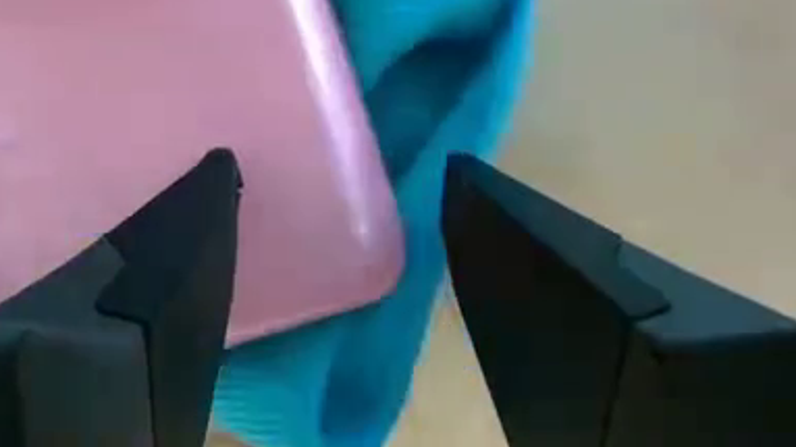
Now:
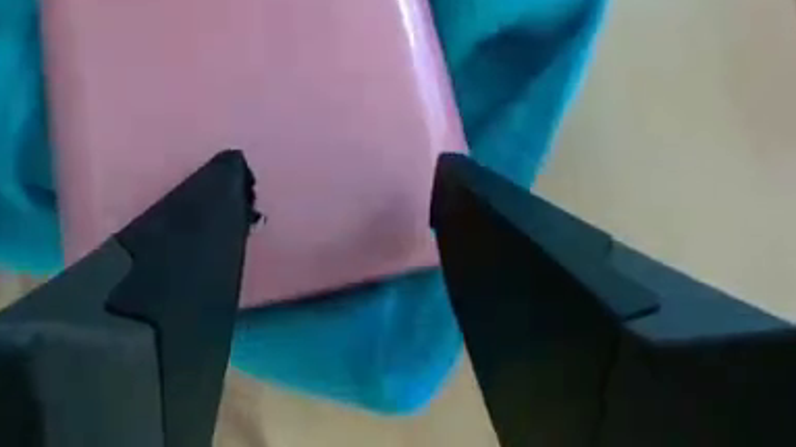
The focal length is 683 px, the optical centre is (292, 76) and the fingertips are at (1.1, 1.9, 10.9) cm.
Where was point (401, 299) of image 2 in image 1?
[345, 339]
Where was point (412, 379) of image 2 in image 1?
[358, 429]
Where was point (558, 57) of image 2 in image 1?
[489, 57]
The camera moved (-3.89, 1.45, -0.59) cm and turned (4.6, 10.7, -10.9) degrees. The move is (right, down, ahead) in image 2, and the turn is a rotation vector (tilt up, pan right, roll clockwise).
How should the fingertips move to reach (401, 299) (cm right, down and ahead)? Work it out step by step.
Same point in image 1: (345, 339)
Lens distortion: small
With the camera's turn undone = (345, 339) rotated by (-4.6, -10.7, 10.9) degrees = (159, 400)
Shift in x = 159 - 401 = -242 px
Pixels from centre = 159 - 292 = -133 px
Depth = (focal length * move right - pixels from centre * move ahead) / shift = (683 * (-3.89) - (-133) * (-0.59)) / (-242) = (-2656.87 - 78.47) / (-242) = -2735.34 / (-242) = 11.3 cm
Right of the camera = (x - centre x) * depth / focal length = (401 - 292) * 11.3 / 683 = 1.8 cm
Down from the camera = (y - centre y) * depth / focal length = (299 - 76) * 11.3 / 683 = 3.7 cm
From the fingertips = (right, down, depth) - fingertips = (1.8, 3.7, 11.3) - (1.1, 1.9, 10.9) = (0.7, 1.8, 0.4) cm
Is that point where the fingertips would close? no
